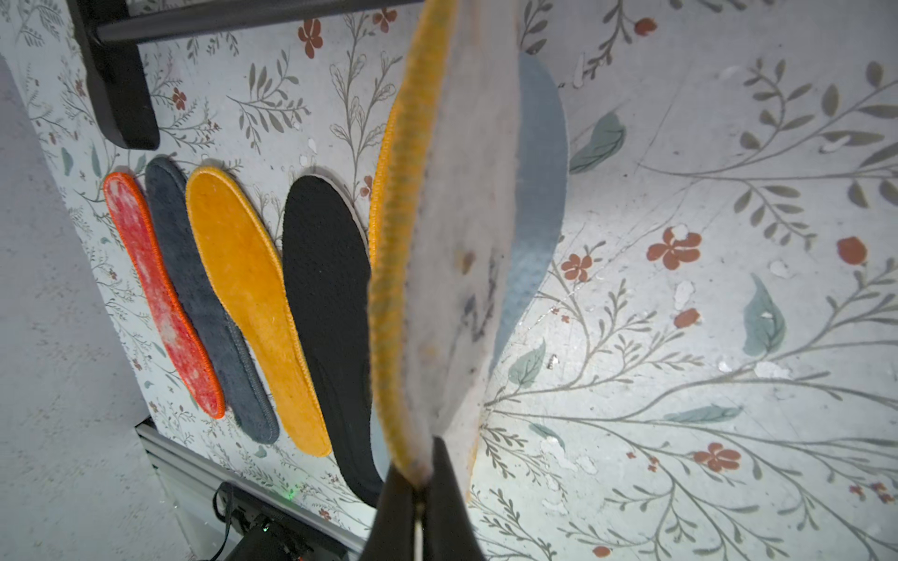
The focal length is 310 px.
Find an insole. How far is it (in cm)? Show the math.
Pixel: (235, 246)
Edge pixels: (204, 166), (315, 455)
Apparent span = sqrt((315 - 204)^2 + (455 - 166)^2) = 310 px
Real span: about 24.7 cm
Depth = focal length * real span / apparent span = 310 * 24.7 / 310 = 24.7 cm
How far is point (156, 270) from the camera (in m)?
0.317
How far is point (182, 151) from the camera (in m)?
0.252
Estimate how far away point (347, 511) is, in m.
0.312
